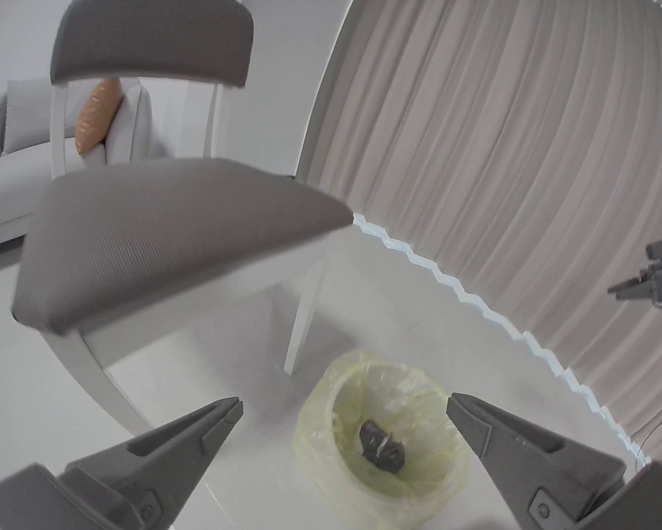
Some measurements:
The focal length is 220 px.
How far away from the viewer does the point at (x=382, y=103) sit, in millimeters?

Around 1463 millimeters.

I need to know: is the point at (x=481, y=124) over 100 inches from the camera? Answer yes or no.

No.

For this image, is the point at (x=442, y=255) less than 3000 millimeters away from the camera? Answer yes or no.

Yes.

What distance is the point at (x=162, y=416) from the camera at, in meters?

About 0.346 meters from the camera.

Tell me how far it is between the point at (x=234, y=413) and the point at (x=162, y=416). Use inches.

Just about 19.2 inches.

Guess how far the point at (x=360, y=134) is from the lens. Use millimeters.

Looks like 1595 millimeters.

